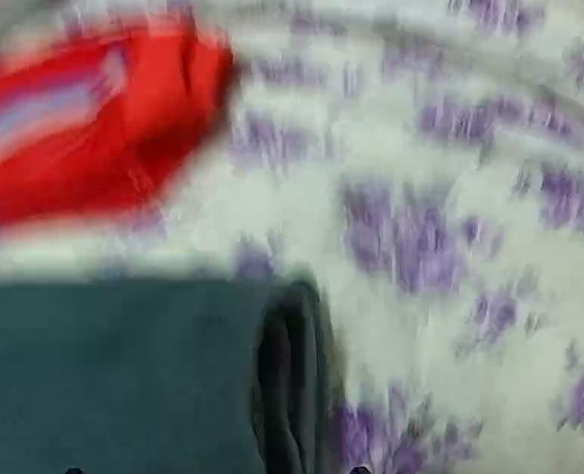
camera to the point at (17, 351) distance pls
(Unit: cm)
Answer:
13.7
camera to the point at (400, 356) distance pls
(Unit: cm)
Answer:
16.3
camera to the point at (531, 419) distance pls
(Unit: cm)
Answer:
14.4
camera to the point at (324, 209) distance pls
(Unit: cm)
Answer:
21.1
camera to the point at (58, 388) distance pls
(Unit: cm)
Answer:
12.8
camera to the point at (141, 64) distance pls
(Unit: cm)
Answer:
26.0
